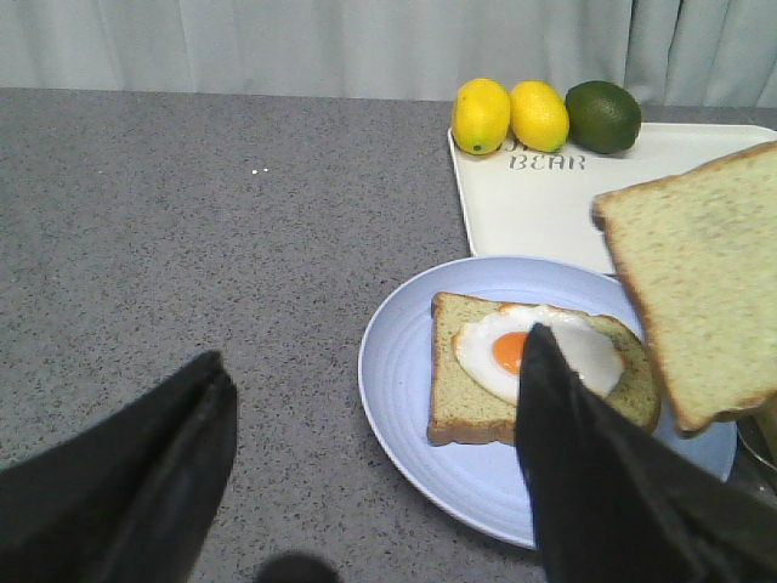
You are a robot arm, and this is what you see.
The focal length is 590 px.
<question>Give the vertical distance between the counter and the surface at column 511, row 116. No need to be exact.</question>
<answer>37mm</answer>
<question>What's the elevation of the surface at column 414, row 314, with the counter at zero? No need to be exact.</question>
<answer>18mm</answer>
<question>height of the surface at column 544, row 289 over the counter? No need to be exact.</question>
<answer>17mm</answer>
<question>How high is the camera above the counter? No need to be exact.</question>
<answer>316mm</answer>
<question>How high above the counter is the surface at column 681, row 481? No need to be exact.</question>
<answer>249mm</answer>
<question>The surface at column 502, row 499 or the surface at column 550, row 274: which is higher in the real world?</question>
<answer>The surface at column 550, row 274</answer>
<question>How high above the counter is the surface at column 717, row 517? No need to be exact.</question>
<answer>252mm</answer>
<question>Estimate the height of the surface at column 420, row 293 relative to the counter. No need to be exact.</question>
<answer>25mm</answer>
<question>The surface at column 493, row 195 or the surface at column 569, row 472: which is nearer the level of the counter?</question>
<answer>The surface at column 493, row 195</answer>
